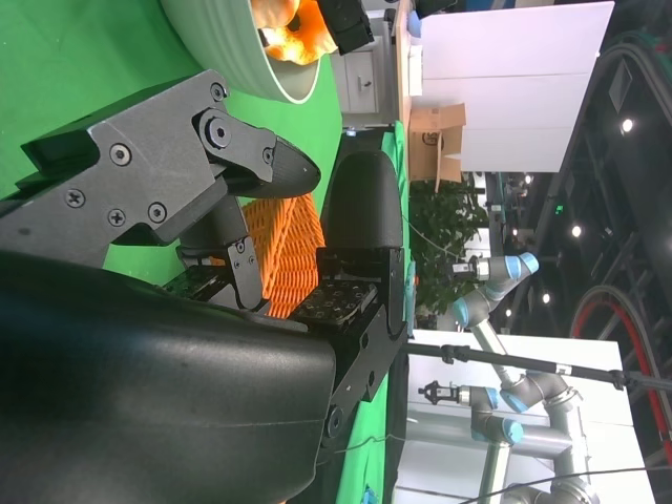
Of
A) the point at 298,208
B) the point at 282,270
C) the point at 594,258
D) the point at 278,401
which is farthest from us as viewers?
the point at 594,258

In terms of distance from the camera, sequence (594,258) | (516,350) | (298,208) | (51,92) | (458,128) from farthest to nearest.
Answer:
(594,258)
(458,128)
(516,350)
(298,208)
(51,92)

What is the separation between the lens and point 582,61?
2.158 meters

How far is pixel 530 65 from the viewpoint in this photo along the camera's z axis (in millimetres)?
2205

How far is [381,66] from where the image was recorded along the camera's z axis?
2106 millimetres

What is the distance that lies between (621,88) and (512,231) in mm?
2109

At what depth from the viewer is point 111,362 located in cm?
6.4

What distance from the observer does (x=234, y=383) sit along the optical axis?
0.080 metres

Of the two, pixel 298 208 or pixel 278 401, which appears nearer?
pixel 278 401

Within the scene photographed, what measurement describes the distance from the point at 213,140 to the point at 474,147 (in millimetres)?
2808

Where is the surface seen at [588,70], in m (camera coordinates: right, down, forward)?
(1.346, -0.980, 2.192)

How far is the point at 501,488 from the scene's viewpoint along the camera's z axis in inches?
50.21

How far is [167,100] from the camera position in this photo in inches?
3.78

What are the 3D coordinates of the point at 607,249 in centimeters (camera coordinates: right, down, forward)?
(310.6, -1.8, 470.8)

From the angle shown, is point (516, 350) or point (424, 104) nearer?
point (516, 350)

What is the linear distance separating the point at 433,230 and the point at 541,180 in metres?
1.959

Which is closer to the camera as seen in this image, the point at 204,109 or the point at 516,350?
the point at 204,109

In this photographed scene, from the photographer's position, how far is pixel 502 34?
2.097 m

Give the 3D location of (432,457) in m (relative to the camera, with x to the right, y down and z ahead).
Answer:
(0.411, 0.930, 1.825)

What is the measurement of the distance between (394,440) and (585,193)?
5.130 metres

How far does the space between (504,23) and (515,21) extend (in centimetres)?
5.0

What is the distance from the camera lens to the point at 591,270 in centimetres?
509.2

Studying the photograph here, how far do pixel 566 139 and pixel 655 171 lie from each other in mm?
1906
